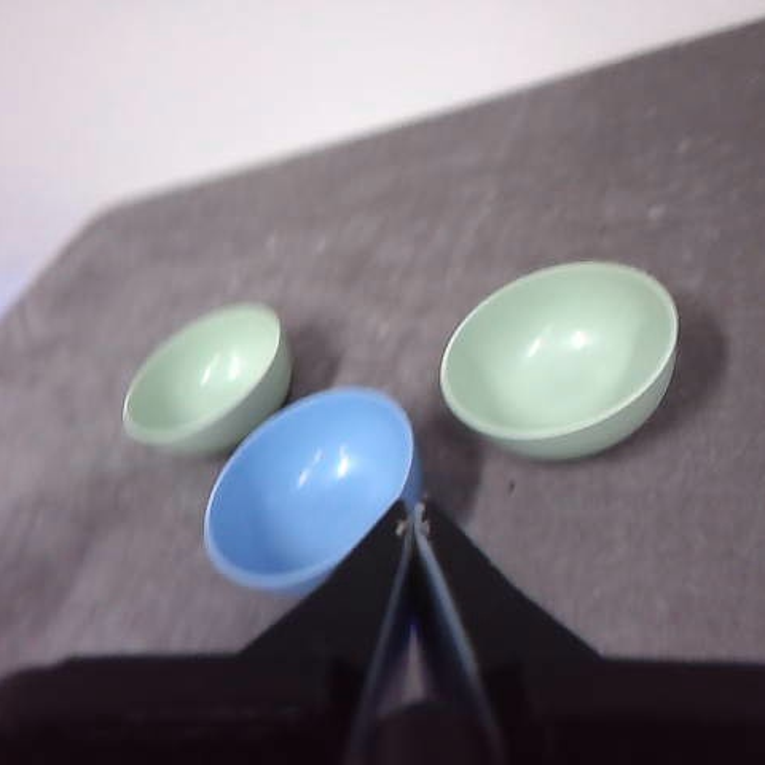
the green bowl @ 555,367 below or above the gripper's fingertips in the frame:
above
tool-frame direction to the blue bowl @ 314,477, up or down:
down
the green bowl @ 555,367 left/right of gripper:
right
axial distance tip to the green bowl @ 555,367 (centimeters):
32.1
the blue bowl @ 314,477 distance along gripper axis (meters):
0.309
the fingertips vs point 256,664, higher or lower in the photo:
higher
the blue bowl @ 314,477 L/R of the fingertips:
left
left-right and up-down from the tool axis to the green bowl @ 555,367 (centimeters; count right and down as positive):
[9.2, 8.8]
